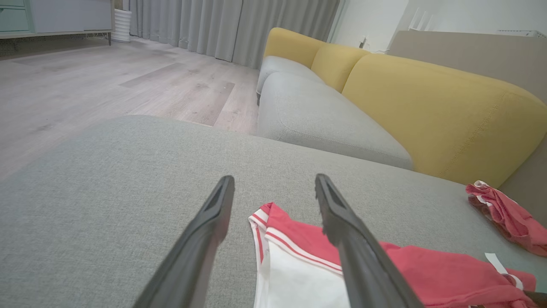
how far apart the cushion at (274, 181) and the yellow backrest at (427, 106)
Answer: about 845 mm
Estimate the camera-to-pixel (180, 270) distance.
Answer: about 57 mm
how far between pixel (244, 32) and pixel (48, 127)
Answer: about 3185 mm
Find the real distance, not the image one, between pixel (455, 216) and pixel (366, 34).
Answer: about 2337 mm
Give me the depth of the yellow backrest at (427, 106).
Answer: about 836 mm
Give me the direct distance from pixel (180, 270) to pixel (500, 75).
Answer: about 1344 mm
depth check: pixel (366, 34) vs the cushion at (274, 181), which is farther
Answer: pixel (366, 34)
